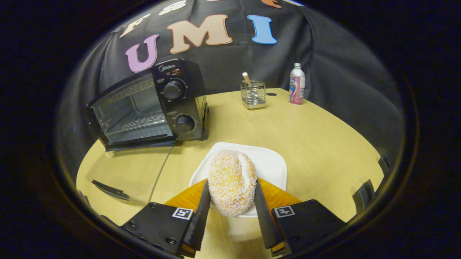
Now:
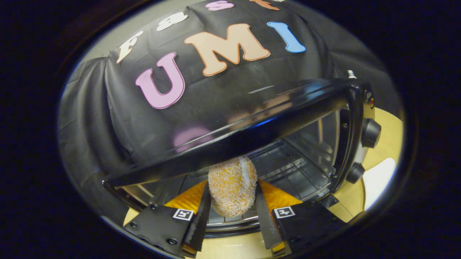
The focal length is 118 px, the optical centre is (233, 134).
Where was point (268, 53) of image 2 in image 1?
[230, 40]
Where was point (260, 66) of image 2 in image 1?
[218, 50]
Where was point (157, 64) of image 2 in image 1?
[144, 41]
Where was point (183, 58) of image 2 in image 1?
[162, 38]
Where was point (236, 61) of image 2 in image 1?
[198, 44]
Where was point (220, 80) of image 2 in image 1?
[182, 56]
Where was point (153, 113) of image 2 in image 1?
[130, 75]
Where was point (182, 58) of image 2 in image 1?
[161, 38]
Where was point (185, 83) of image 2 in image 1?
[157, 57]
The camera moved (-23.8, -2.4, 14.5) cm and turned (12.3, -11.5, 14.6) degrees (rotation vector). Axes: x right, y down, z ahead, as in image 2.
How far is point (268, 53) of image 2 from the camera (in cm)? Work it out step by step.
In image 1: (230, 40)
Lens distortion: too large to triangulate
Depth by eye ≈ 44.4 cm
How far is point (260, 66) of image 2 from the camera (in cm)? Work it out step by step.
In image 1: (218, 50)
Lens distortion: too large to triangulate
Depth by eye ≈ 47.7 cm
